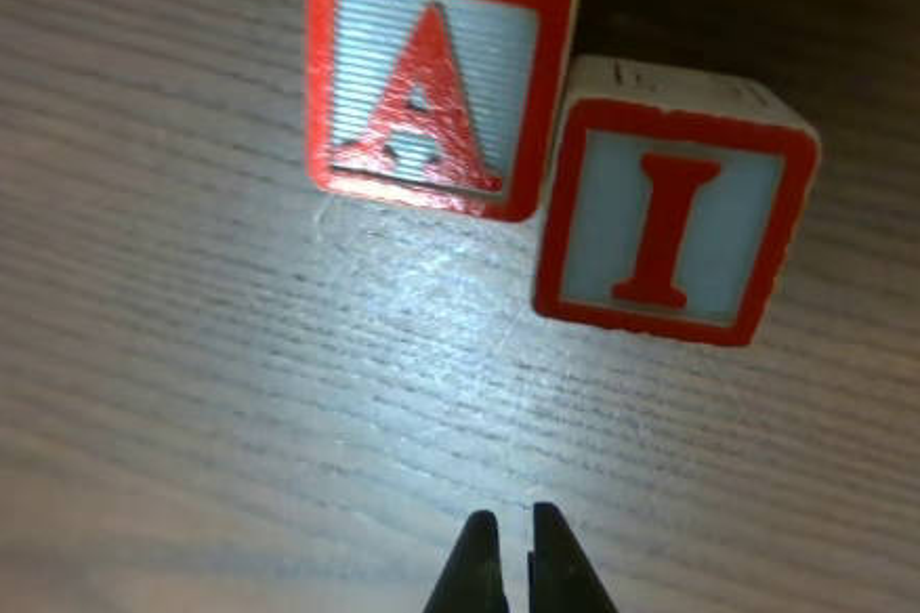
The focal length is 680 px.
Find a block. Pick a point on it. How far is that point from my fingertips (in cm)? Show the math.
Where the fingertips would meet: at (493, 566), depth: about 9.5 cm
Block: at (440, 17), depth: about 7.4 cm
Forward = object depth - fingertip depth = 7.4 - 9.5 = -2.1 cm
Right of the fingertips: about -0.6 cm
Down from the fingertips: about -6.8 cm
Straight-line distance = sqrt(forward^2 + right^2 + down^2) = sqrt((-2.1)^2 + (-0.6)^2 + (-6.8)^2) = 7.1 cm
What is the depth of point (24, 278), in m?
0.14
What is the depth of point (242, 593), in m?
0.17
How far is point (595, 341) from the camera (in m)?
0.12
